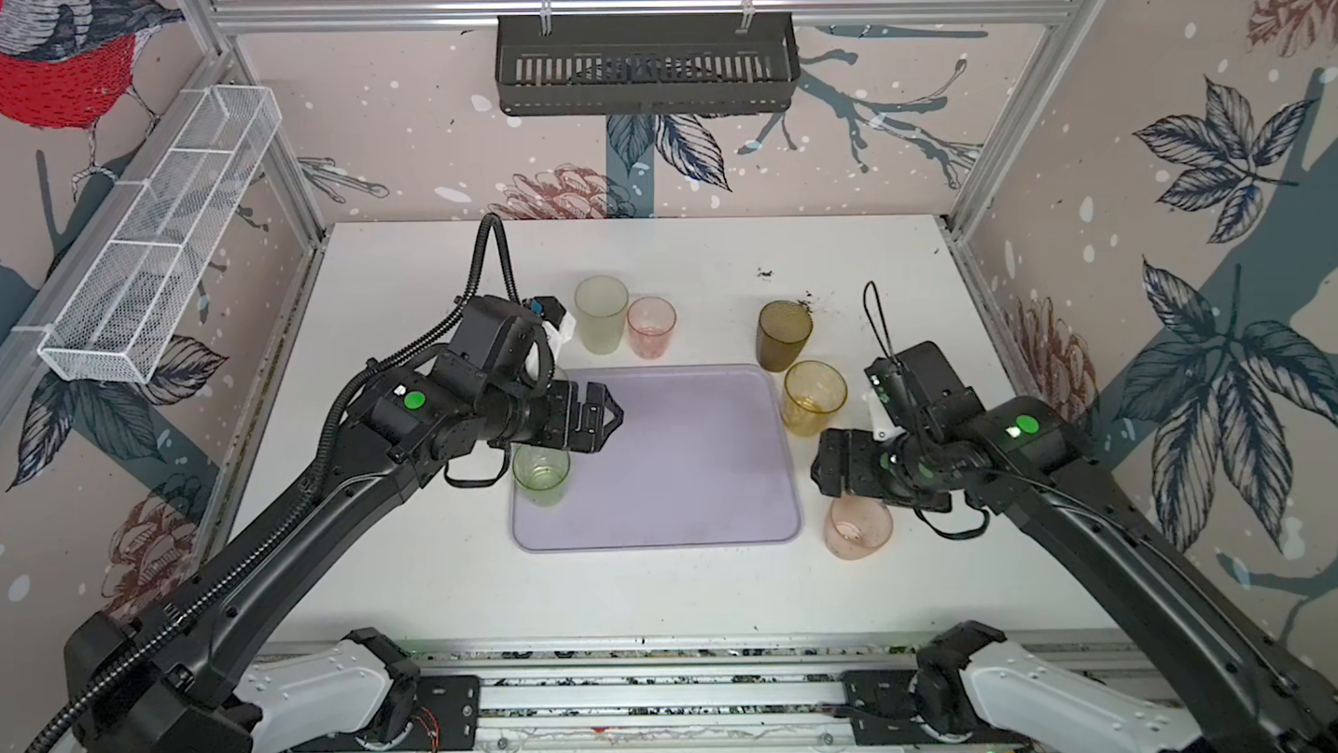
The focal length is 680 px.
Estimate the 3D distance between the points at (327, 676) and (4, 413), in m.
0.364
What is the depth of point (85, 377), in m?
0.665
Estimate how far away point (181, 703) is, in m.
0.376
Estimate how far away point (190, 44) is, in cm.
93.5
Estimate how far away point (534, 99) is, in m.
0.923
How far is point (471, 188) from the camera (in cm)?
121.3
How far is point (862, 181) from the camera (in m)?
1.207
